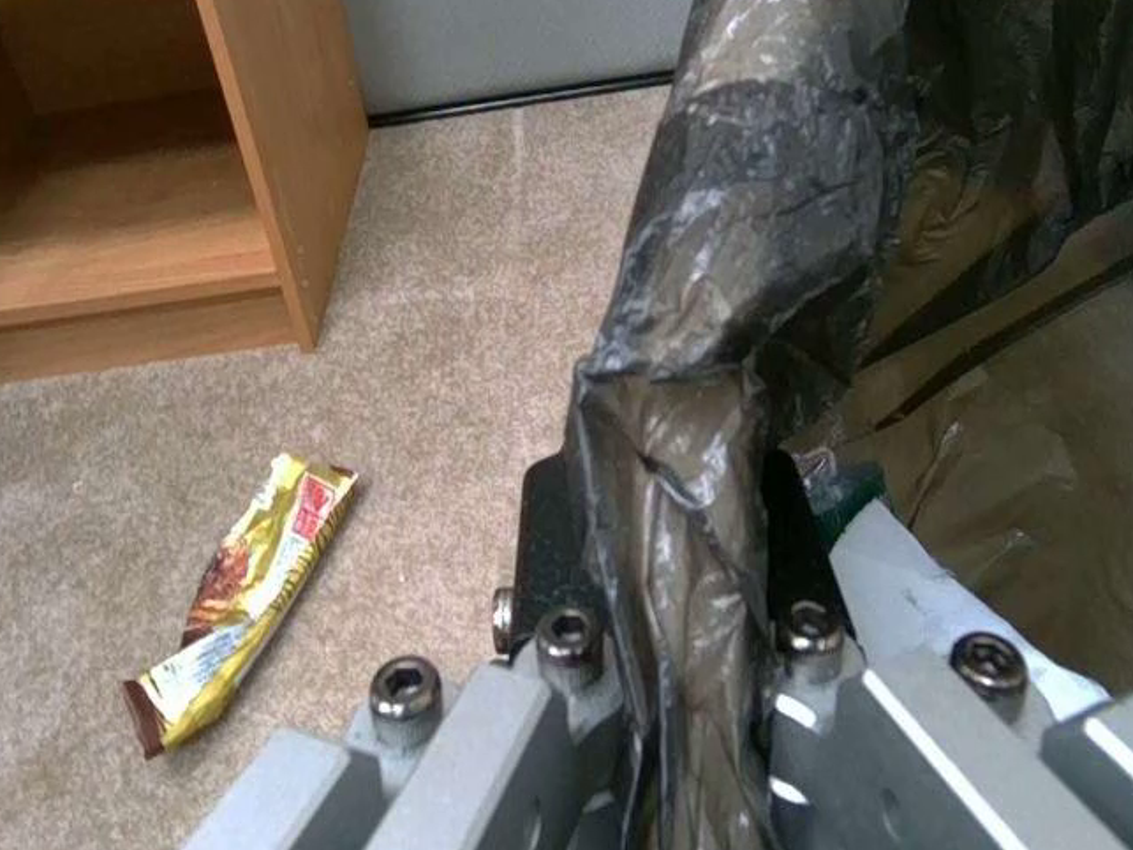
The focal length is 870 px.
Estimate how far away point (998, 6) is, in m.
0.189
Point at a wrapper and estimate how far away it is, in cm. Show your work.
Position in the image: (272, 549)
Edge pixels: (202, 583), (273, 631)
Size in pixels = √((273 - 202)² + (631 - 583)²) = 86 px
True size ≈ 5.5 cm
Distance from the camera = focal length · true size / size in pixels = 870 · 5.5 / 86 = 55.6 cm
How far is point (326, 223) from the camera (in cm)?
72.6
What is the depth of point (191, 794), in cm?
47.9
